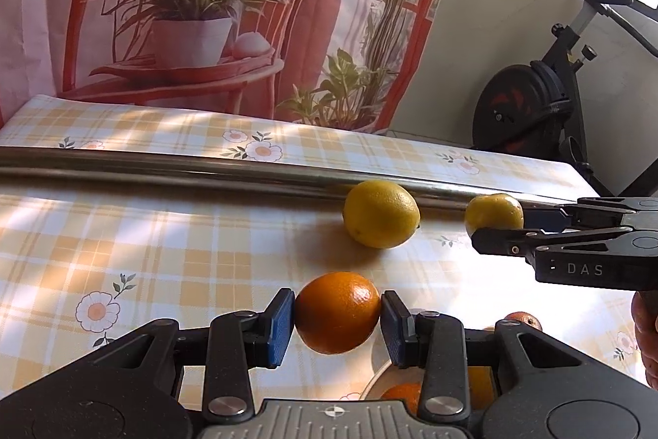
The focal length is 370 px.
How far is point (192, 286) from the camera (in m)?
0.232
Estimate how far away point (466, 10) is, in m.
1.241
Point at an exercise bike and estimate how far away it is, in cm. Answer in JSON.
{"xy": [529, 111], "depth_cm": 114.7}
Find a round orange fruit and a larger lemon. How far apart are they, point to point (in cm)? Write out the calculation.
Round orange fruit: at (338, 309), depth: about 13.3 cm
Larger lemon: at (379, 211), depth: about 27.6 cm
Difference in the image plane: about 4.8 cm
Depth difference = 27.6 - 13.3 = 14.3 cm
Straight-line distance = sqrt(difference in the image plane^2 + depth difference^2) = sqrt(4.8^2 + 14.3^2) = 15.1 cm
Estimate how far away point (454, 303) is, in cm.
28.1
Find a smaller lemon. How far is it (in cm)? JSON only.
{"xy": [499, 209], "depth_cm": 24.3}
